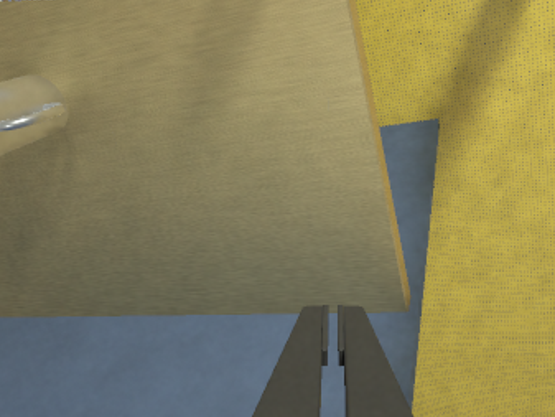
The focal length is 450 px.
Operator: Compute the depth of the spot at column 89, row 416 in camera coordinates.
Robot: About 520 mm.
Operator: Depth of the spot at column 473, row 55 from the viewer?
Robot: About 1011 mm.
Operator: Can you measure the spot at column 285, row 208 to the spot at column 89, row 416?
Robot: About 295 mm.
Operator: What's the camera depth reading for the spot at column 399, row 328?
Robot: About 492 mm.
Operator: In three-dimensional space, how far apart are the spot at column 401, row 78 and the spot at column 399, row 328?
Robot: About 781 mm.
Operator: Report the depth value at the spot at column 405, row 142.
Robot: About 1014 mm.
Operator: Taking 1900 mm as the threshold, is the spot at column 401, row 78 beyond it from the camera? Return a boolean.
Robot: False
